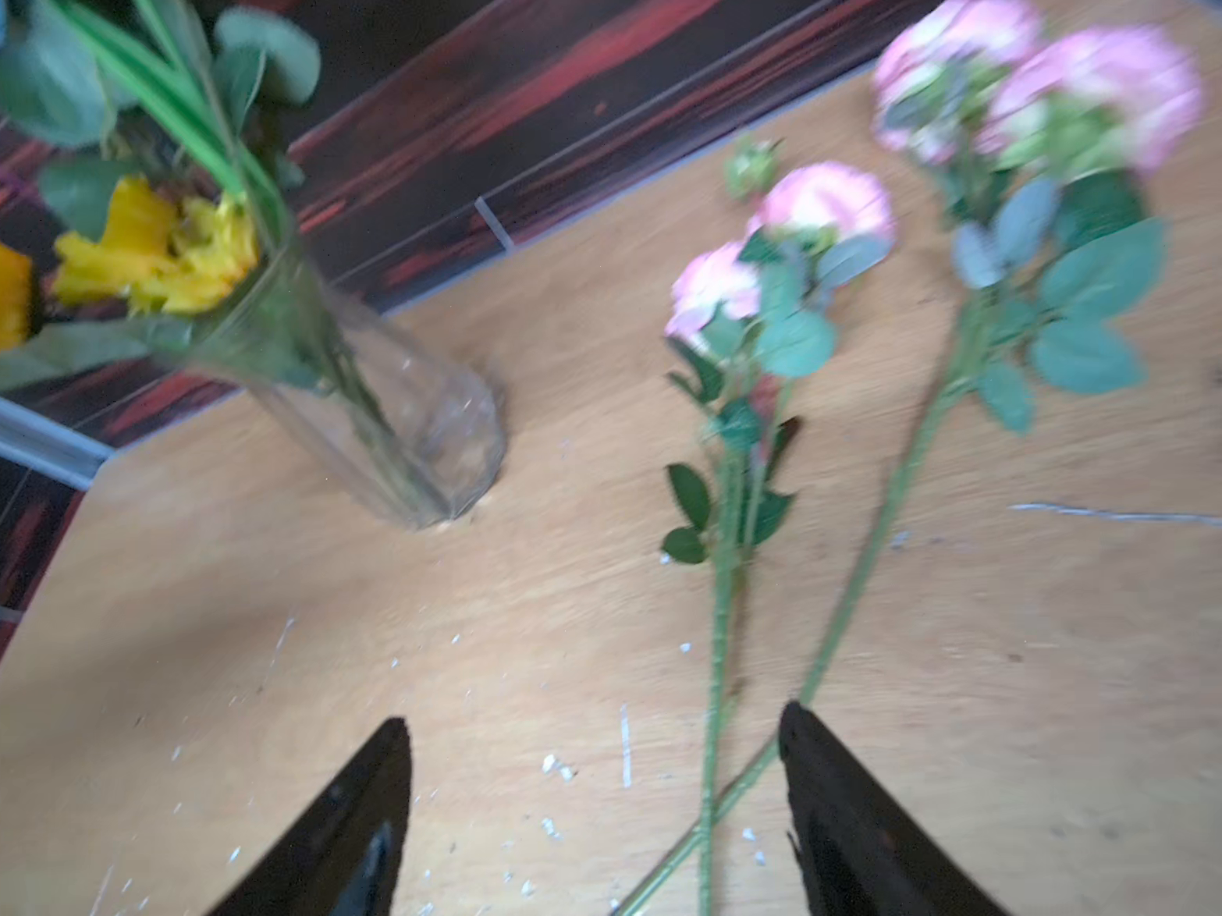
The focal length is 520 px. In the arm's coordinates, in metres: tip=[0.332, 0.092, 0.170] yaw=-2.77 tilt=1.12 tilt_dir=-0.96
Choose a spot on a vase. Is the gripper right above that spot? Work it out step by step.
Vase: at (380, 406)
Going straight down, the gripper lands at: (758, 796)
Offset right in the picture ≈ -0.172 m
Offset up in the picture ≈ 0.180 m
Picture right, in the arm's axes = (cos(yaw), sin(yaw)) = (cos(-2.77), sin(-2.77)) = (-0.932, -0.363)
Picture up, in the arm's axes = (-sin(yaw), cos(yaw)) = (0.363, -0.932)
Move = offset right × picture right + offset up × picture up = -0.172 × (-0.932, -0.363) + 0.180 × (0.363, -0.932) = (0.226, -0.105) m
Target = tip + move = (0.332, 0.092) + (0.226, -0.105) = (0.558, -0.013) m
Length of the move = √(0.226² + (-0.105)²) = 0.249 m
Lined up (within 0.02 m)? 0.249 ≥ 0.02, so no
